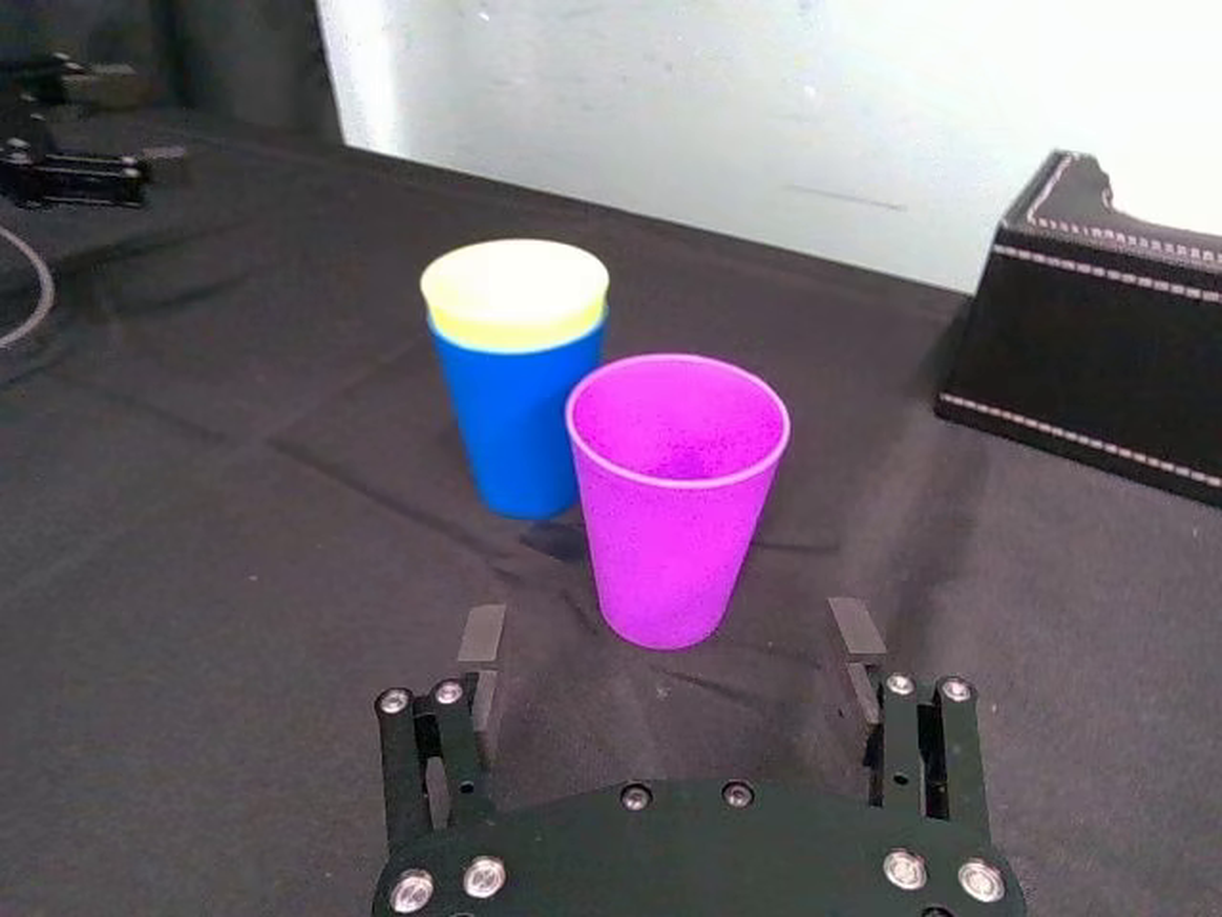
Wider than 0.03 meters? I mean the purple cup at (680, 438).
yes
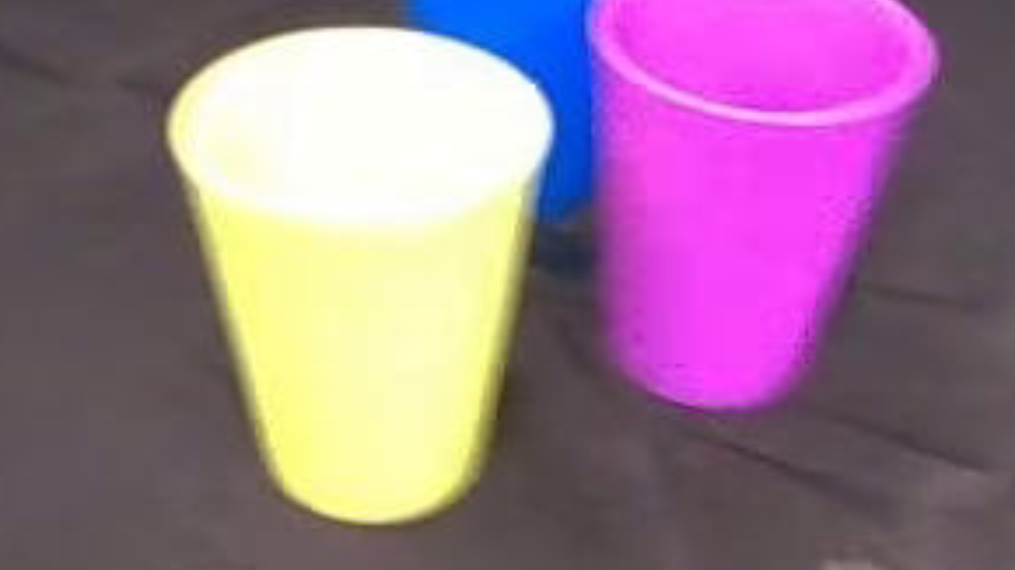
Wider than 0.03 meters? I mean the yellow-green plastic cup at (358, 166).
yes
